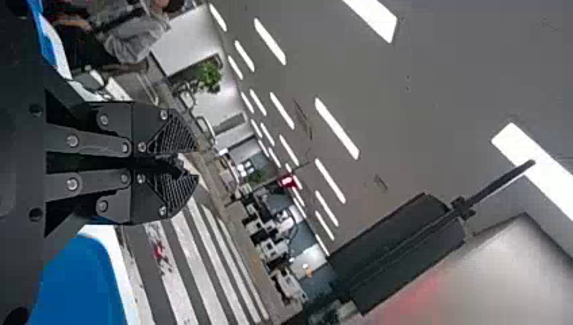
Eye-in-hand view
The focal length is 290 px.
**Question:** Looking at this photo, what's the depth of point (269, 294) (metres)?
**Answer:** Roughly 6.75 meters.

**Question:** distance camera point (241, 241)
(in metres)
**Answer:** Roughly 7.24 meters.

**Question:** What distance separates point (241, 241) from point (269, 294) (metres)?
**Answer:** Roughly 1.40 meters.

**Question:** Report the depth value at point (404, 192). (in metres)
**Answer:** Roughly 3.93 meters.

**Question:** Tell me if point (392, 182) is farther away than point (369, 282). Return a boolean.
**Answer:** True

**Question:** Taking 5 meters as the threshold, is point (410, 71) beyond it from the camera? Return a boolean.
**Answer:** False

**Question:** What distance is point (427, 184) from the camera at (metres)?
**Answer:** Roughly 3.33 meters.

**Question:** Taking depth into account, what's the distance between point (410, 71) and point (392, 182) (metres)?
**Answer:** Roughly 1.83 meters.

